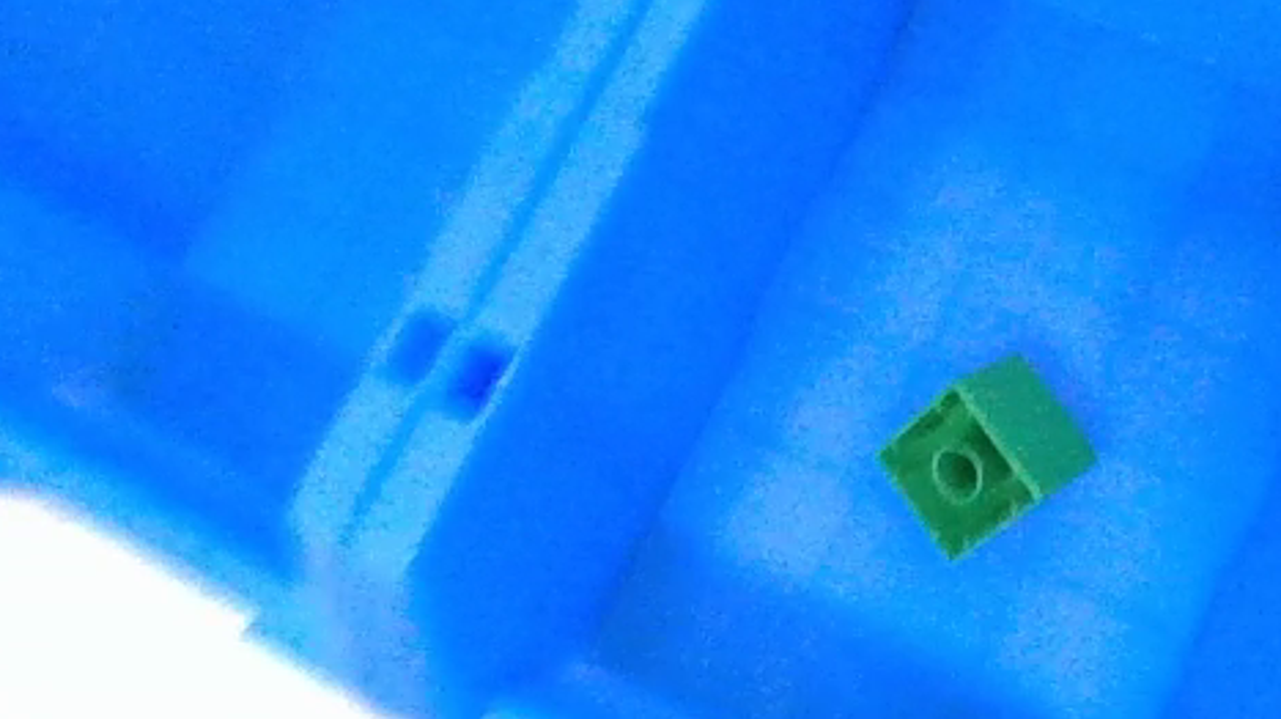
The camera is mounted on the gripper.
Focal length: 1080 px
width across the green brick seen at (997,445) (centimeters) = 4
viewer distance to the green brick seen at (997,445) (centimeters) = 24
